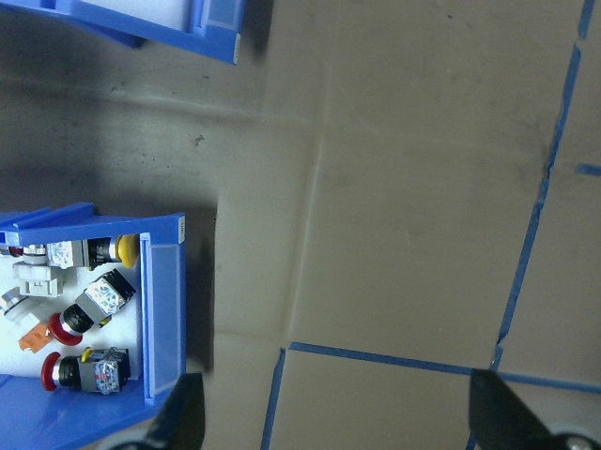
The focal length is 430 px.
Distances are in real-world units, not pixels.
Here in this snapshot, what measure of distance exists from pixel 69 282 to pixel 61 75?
20.4 centimetres

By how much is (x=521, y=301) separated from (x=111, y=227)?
1.356 ft

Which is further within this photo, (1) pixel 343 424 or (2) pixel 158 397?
(1) pixel 343 424

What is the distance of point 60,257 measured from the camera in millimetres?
412

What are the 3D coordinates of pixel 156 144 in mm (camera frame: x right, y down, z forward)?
(-147, -79, 433)

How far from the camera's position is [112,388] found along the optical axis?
0.43m

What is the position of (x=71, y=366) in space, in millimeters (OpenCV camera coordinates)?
(-231, 141, 431)

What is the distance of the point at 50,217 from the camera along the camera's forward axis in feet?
1.21

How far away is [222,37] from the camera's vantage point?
1.218ft

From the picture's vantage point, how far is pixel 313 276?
460 mm

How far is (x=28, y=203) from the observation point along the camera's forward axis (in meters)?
0.44

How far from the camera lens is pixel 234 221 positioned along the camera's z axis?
44.8 cm

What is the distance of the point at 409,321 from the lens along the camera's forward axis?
18.48 inches

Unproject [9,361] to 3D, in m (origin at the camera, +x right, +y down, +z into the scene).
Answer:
(-0.311, 0.145, 0.457)

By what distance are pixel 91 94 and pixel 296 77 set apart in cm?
20.1

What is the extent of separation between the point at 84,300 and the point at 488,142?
0.42 meters

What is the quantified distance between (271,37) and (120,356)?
349 millimetres

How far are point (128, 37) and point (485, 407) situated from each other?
0.43 metres

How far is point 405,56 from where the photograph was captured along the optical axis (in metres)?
0.41
